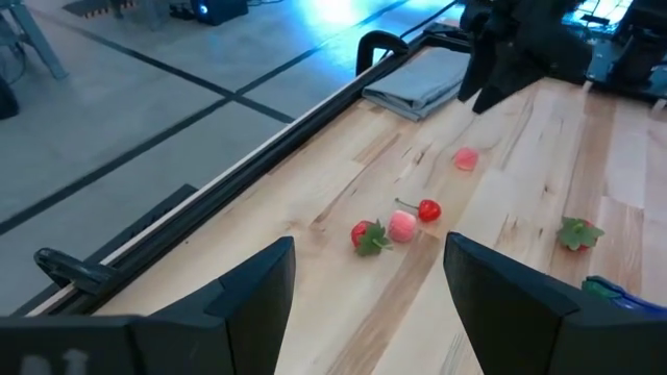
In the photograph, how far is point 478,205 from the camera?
0.392 metres

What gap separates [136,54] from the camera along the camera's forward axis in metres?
2.642

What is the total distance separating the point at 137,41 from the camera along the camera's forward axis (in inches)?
111.05

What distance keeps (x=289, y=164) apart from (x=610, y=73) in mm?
590

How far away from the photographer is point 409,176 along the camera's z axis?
426mm

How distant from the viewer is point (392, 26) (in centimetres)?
314.4

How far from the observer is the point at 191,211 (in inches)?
14.06

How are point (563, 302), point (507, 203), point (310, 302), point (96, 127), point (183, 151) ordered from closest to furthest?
point (563, 302)
point (310, 302)
point (507, 203)
point (183, 151)
point (96, 127)

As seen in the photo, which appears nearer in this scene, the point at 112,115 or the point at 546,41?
the point at 546,41

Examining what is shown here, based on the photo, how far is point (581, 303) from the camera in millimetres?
61

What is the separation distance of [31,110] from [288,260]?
9.032 feet

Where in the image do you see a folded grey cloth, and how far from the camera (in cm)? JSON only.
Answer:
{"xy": [423, 84], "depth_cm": 55.5}

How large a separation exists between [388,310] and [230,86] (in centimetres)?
228.9

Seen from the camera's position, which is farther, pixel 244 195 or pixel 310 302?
pixel 244 195

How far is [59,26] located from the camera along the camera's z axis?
301.4 centimetres

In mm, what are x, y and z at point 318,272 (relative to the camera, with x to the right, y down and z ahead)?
(-18, 79, 327)

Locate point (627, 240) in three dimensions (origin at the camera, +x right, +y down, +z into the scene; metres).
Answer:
(0.314, 0.053, 0.360)

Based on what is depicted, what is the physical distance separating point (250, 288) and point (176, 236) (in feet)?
1.024
